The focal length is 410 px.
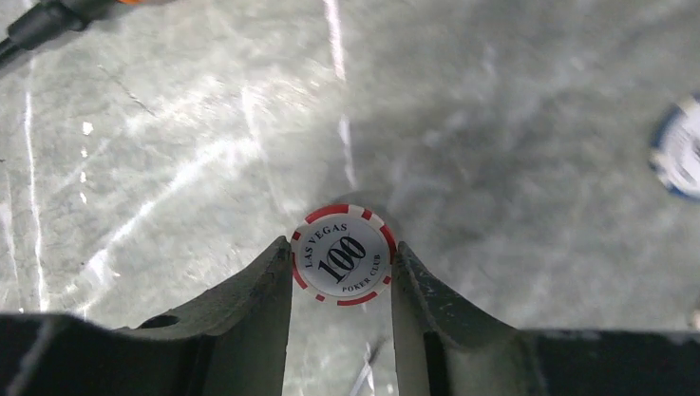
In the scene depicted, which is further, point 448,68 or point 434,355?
point 448,68

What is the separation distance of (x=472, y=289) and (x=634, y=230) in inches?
2.64

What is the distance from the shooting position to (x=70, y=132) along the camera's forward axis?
0.537 ft

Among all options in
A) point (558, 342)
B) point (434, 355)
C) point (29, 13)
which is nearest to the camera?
point (558, 342)

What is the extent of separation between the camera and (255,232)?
169mm

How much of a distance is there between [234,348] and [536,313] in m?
0.141

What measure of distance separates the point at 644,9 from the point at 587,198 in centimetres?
6.8

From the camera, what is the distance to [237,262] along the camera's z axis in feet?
0.570

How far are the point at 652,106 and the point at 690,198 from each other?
1.56 inches

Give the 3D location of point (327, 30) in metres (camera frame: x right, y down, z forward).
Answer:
(-0.008, -0.059, 0.145)

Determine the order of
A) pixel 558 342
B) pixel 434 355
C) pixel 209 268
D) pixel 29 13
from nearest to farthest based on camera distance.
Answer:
pixel 558 342 < pixel 434 355 < pixel 29 13 < pixel 209 268

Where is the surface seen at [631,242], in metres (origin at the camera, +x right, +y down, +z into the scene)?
(0.112, 0.018, 0.158)

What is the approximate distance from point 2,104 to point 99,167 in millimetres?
42

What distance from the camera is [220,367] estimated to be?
0.215 ft

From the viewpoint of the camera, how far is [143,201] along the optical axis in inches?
6.68

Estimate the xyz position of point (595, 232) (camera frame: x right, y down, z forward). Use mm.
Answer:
(97, 13, 158)

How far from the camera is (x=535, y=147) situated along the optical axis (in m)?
0.151

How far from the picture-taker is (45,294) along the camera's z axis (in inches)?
7.33

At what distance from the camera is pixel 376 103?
151mm

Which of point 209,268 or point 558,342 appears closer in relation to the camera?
point 558,342

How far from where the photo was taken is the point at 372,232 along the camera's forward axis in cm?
14.7

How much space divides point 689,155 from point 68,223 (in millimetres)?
246

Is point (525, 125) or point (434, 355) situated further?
point (525, 125)
